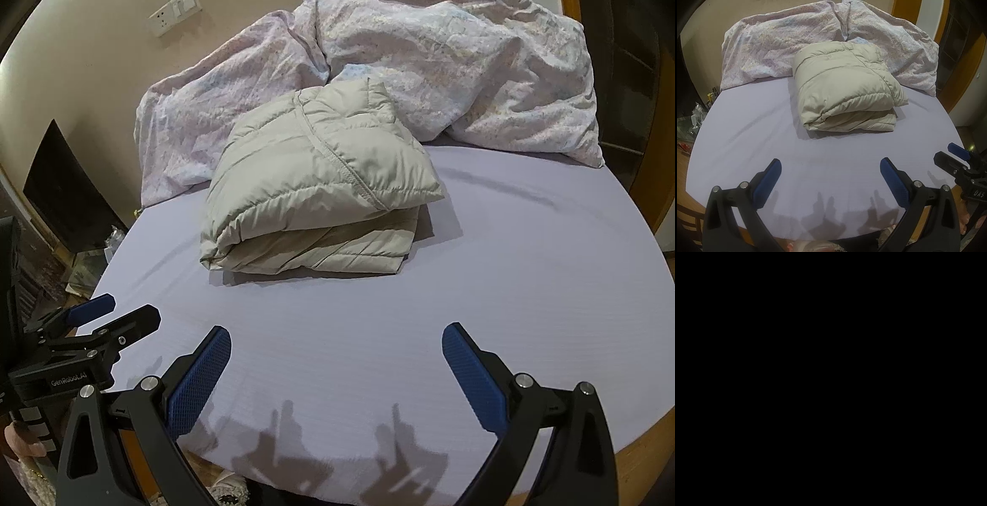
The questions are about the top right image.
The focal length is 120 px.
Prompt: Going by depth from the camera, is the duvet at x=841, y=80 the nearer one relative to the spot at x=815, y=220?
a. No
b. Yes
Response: a. No

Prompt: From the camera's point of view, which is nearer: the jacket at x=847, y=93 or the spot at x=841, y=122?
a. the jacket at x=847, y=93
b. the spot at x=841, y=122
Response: a. the jacket at x=847, y=93

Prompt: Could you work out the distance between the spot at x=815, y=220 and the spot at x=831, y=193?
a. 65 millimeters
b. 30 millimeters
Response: a. 65 millimeters

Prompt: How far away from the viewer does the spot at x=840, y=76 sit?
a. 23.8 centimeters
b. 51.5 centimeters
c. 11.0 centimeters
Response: a. 23.8 centimeters

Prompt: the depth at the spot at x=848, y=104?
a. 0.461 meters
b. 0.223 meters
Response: b. 0.223 meters

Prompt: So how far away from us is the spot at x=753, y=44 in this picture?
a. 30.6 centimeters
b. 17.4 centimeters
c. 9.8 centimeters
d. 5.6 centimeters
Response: a. 30.6 centimeters

